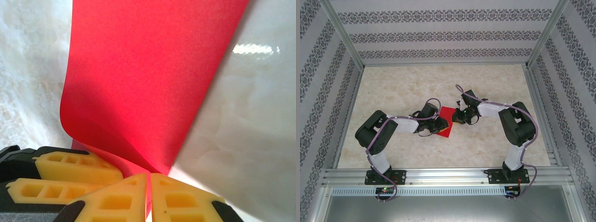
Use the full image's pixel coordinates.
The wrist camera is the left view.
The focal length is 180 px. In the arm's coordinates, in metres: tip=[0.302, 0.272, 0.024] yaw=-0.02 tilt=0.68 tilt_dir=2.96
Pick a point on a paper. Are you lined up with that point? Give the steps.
Paper: pixel (152, 69)
Going straight down, the gripper lands at: (165, 167)
Gap right in the image: about -0.007 m
Gap up in the image: about 0.054 m
Image right, in the arm's axes = (cos(yaw), sin(yaw)) = (cos(-0.02), sin(-0.02)) = (1.000, -0.020)
Image up, in the arm's axes = (-sin(yaw), cos(yaw)) = (0.020, 1.000)
Move = gap right * image right + gap up * image up = -0.007 * (1.000, -0.020) + 0.054 * (0.020, 1.000) = (-0.006, 0.054) m
Goal = tip + move = (0.302, 0.272) + (-0.006, 0.054) = (0.296, 0.326) m
Distance to move = sqrt((-0.006)^2 + 0.054^2) = 0.054 m
Lined up (within 0.02 m)? 0.054 >= 0.02, so no
